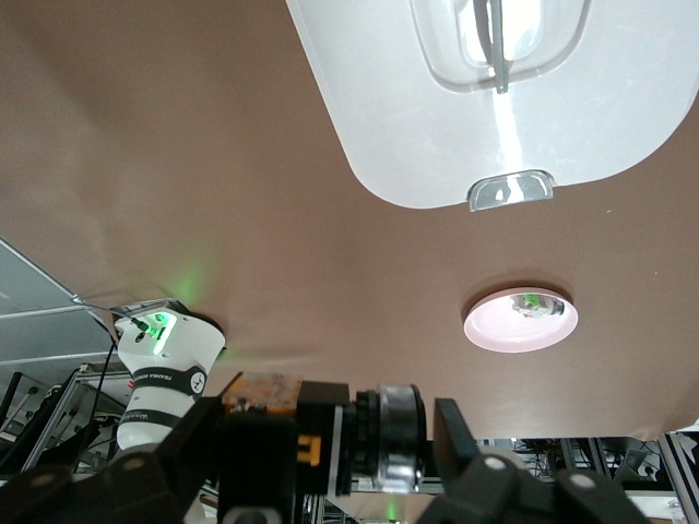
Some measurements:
Give the depth of the spot at x=360, y=476 relative to the camera. [mm]
Measured from the camera, the spot at x=360, y=476 is 142mm away.
The spot at x=134, y=233 to the spot at x=227, y=376, how far? [mm]
distance from the spot at x=134, y=233 to the spot at x=227, y=376 is roughly 488mm
How far is the spot at x=154, y=439 from me, looking through this camera? [mm]
Measured from the camera, the spot at x=154, y=439 is 689mm away.
Please report how much more distance separates the camera from the spot at x=134, y=233 than from the spot at x=630, y=115. [mm]
The additional distance from the camera to the spot at x=134, y=233, beyond the spot at x=630, y=115, is 356mm.
